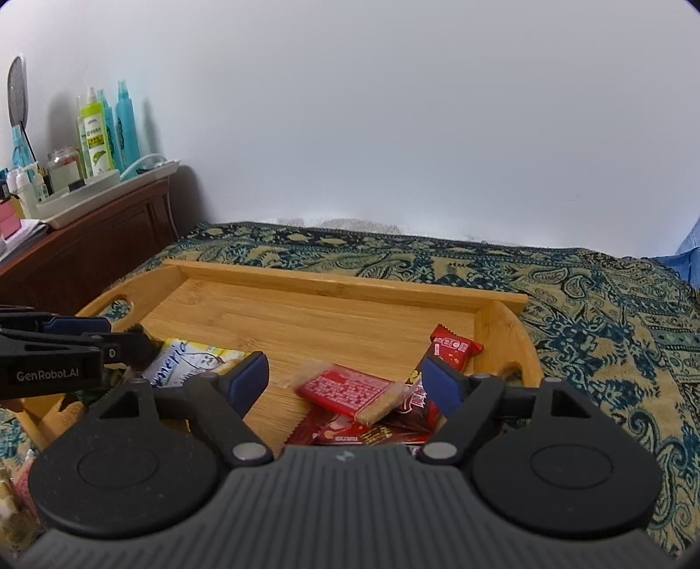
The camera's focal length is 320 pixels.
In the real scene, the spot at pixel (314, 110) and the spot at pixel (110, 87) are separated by 527 millimetres, point to point.
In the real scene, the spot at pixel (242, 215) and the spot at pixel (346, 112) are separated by 268 millimetres, point to point.
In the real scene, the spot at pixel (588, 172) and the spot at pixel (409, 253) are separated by 302 millimetres, point to point.
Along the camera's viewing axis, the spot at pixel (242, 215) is 572 millimetres out.
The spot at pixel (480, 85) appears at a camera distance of 353 millimetres.
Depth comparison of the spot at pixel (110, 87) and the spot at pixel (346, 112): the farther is the spot at pixel (110, 87).
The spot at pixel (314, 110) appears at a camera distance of 440 millimetres.
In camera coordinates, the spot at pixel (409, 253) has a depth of 371 millimetres.
